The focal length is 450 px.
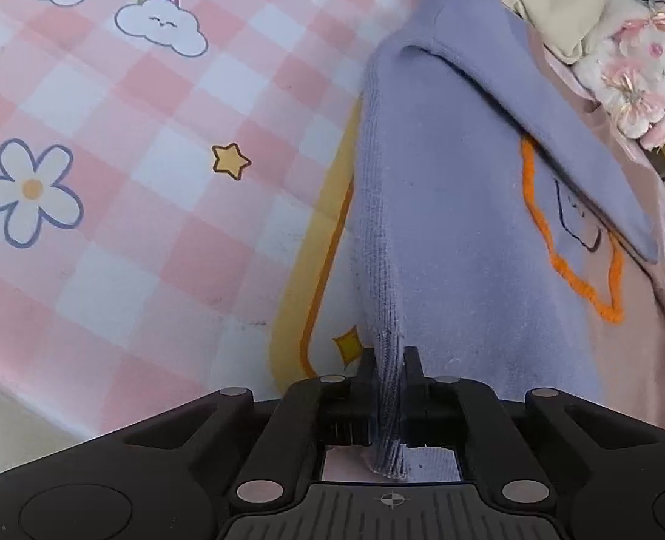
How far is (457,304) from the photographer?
0.632 feet

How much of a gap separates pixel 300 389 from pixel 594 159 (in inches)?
14.13

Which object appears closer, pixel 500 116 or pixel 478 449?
pixel 478 449

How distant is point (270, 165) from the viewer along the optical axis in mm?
177

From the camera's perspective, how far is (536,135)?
292mm

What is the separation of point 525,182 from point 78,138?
0.256 m

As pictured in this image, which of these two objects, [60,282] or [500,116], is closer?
[60,282]

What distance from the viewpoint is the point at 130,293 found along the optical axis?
0.131 m

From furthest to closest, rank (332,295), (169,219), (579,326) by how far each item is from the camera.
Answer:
(579,326)
(332,295)
(169,219)

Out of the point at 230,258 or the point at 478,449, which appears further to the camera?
the point at 230,258

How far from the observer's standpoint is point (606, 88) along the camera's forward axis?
0.462 meters

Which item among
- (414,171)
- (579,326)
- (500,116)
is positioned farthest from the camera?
(500,116)

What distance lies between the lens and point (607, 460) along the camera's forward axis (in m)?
0.059

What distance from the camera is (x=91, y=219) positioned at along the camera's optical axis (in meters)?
0.131

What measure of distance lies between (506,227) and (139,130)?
0.182 m

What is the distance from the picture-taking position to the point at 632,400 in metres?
0.257

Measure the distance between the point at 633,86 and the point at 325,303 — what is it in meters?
0.528

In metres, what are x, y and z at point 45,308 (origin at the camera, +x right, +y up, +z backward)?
(-0.086, -0.012, -0.115)

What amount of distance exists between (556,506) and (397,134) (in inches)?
7.38

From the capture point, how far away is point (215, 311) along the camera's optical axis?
0.146 meters

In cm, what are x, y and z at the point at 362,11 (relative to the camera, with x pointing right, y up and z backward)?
(1.5, 16.2, -25.2)

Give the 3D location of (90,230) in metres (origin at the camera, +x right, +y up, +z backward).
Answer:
(-0.078, 0.012, -0.130)
